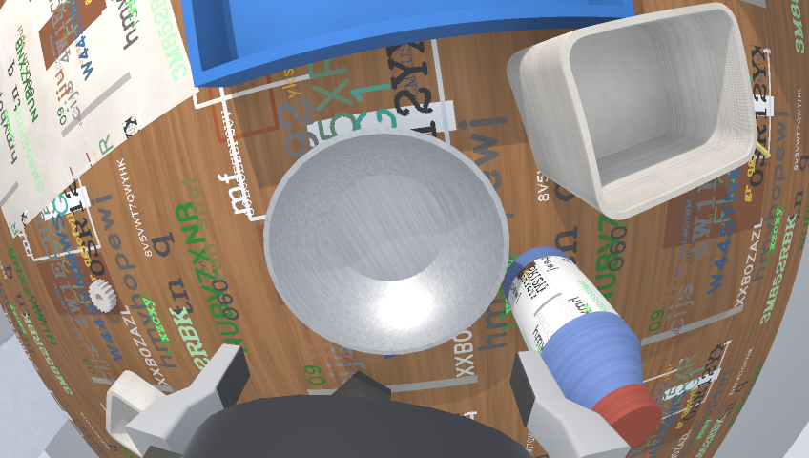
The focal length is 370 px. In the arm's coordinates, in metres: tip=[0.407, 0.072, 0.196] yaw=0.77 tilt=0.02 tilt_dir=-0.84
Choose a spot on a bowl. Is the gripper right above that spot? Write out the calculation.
Bowl: at (386, 240)
Going straight down, the gripper lands at: (389, 247)
Offset right in the image ≈ -0.001 m
Offset up in the image ≈ 0.004 m
Image right, in the arm's axes = (cos(yaw), sin(yaw)) = (cos(0.77), sin(0.77)) = (0.718, 0.696)
Image up, in the arm's axes = (-sin(yaw), cos(yaw)) = (-0.696, 0.718)
Move = offset right · image right + offset up · image up = -0.001 · (0.718, 0.696) + 0.004 · (-0.696, 0.718) = (-0.004, 0.002) m
Goal = tip + move = (0.407, 0.072) + (-0.004, 0.002) = (0.403, 0.074) m
Length of the move = √((-0.004)² + 0.002²) = 0.004 m
Lined up (within 0.02 m)? 0.004 < 0.02, so yes
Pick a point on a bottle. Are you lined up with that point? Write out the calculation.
Bottle: at (581, 341)
Going straight down, the gripper lands at: (389, 247)
Offset right in the image ≈ 0.084 m
Offset up in the image ≈ -0.006 m
Image right, in the arm's axes = (cos(yaw), sin(yaw)) = (cos(0.77), sin(0.77)) = (0.718, 0.696)
Image up, in the arm's axes = (-sin(yaw), cos(yaw)) = (-0.696, 0.718)
Move = offset right · image right + offset up · image up = 0.084 · (0.718, 0.696) + (-0.006) · (-0.696, 0.718) = (0.064, 0.054) m
Goal = tip + move = (0.407, 0.072) + (0.064, 0.054) = (0.471, 0.126) m
Length of the move = √(0.064² + 0.054²) = 0.084 m
Lined up (within 0.02 m)? 0.084 ≥ 0.02, so no
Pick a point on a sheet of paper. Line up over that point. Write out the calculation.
Sheet of paper: at (79, 90)
Going straight down, the gripper lands at: (389, 247)
Offset right in the image ≈ -0.230 m
Offset up in the image ≈ 0.117 m
Image right, in the arm's axes = (cos(yaw), sin(yaw)) = (cos(0.77), sin(0.77)) = (0.718, 0.696)
Image up, in the arm's axes = (-sin(yaw), cos(yaw)) = (-0.696, 0.718)
Move = offset right · image right + offset up · image up = -0.230 · (0.718, 0.696) + 0.117 · (-0.696, 0.718) = (-0.247, -0.076) m
Goal = tip + move = (0.407, 0.072) + (-0.247, -0.076) = (0.160, -0.004) m
Length of the move = √((-0.247)² + (-0.076)²) = 0.258 m
Lined up before moving (within 0.02 m)? 0.258 ≥ 0.02, so no
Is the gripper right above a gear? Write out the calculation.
Gear: at (102, 296)
Going straight down, the gripper lands at: (389, 247)
Offset right in the image ≈ -0.243 m
Offset up in the image ≈ -0.048 m
Image right, in the arm's axes = (cos(yaw), sin(yaw)) = (cos(0.77), sin(0.77)) = (0.718, 0.696)
Image up, in the arm's axes = (-sin(yaw), cos(yaw)) = (-0.696, 0.718)
Move = offset right · image right + offset up · image up = -0.243 · (0.718, 0.696) + (-0.048) · (-0.696, 0.718) = (-0.141, -0.204) m
Goal = tip + move = (0.407, 0.072) + (-0.141, -0.204) = (0.266, -0.132) m
Length of the move = √((-0.141)² + (-0.204)²) = 0.248 m
Lined up (within 0.02 m)? 0.248 ≥ 0.02, so no
